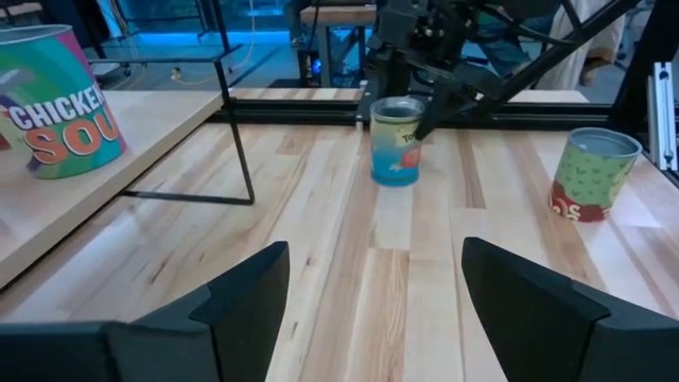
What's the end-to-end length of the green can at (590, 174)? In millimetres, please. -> 108 mm
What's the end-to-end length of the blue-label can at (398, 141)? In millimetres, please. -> 114 mm
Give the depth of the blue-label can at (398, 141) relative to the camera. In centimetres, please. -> 41.7 cm
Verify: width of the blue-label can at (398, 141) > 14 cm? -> No
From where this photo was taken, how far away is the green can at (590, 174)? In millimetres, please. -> 354 mm
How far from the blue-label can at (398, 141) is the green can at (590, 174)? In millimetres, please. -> 205 mm
